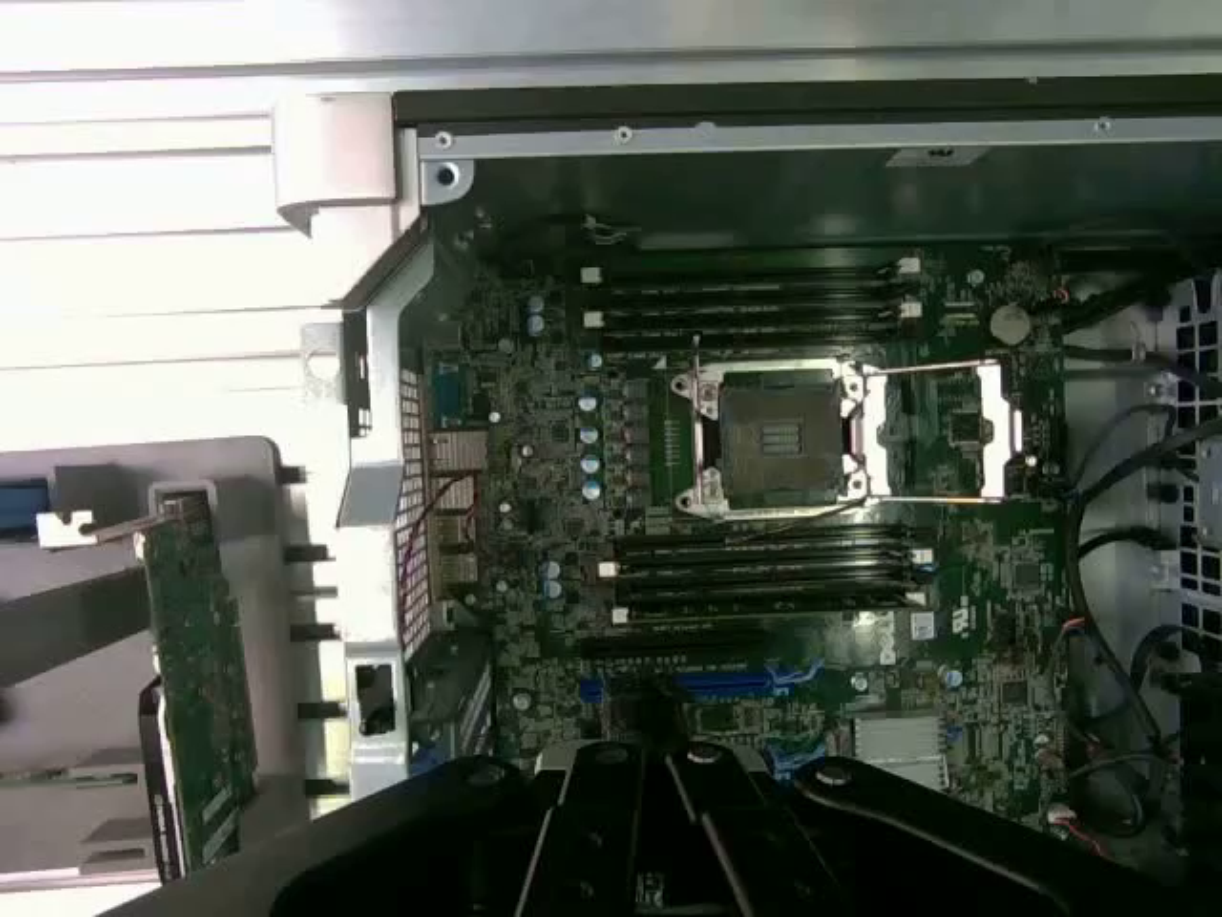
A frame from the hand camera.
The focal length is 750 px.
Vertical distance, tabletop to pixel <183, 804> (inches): 3
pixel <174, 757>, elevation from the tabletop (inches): 3
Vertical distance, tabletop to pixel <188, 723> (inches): 3
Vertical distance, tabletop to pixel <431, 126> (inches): 6
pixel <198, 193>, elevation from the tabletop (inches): 0
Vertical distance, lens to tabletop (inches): 15
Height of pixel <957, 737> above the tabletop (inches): 0
